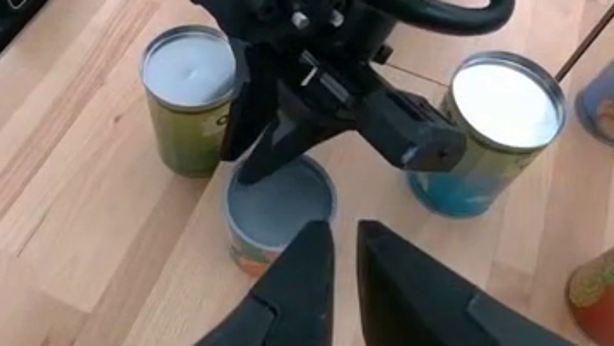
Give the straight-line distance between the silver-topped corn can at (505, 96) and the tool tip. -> Approx. 9.6 in.
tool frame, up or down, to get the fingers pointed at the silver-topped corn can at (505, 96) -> Down.
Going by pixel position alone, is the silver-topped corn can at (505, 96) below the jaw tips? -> No.
